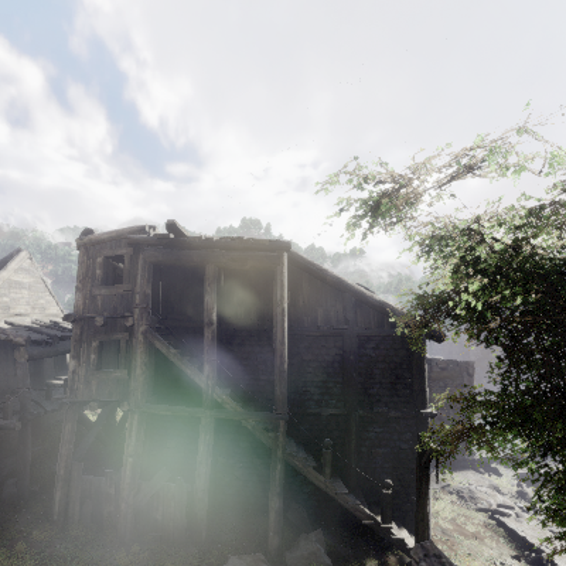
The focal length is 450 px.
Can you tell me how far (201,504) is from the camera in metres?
13.4

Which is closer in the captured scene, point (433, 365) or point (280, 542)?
point (280, 542)

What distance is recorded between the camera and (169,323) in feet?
54.1

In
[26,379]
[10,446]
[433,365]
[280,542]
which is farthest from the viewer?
[433,365]

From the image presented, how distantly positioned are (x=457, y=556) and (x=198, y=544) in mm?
8885

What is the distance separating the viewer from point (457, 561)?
49.3ft

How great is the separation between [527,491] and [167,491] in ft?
63.4

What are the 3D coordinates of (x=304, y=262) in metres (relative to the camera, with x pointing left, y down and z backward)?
(-0.70, -0.66, -16.95)

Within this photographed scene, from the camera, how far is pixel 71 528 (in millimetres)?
13026

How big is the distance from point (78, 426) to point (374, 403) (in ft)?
42.9

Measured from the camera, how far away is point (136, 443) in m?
13.6

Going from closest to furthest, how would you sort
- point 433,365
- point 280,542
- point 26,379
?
point 280,542 < point 26,379 < point 433,365

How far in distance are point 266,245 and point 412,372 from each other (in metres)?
7.05

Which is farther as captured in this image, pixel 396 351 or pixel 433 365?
pixel 433 365

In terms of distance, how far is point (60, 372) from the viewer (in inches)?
883

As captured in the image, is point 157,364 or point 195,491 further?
point 157,364

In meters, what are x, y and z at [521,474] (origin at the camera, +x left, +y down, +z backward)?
(-14.53, 12.01, -29.05)

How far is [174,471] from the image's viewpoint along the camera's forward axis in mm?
15612

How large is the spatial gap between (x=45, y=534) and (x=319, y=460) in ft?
30.9

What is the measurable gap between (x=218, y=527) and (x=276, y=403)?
470 centimetres

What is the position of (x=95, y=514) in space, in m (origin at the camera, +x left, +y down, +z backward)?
(6.11, 7.56, -13.40)

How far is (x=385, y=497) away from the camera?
45.6 ft

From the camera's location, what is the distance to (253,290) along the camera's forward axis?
55.3 ft
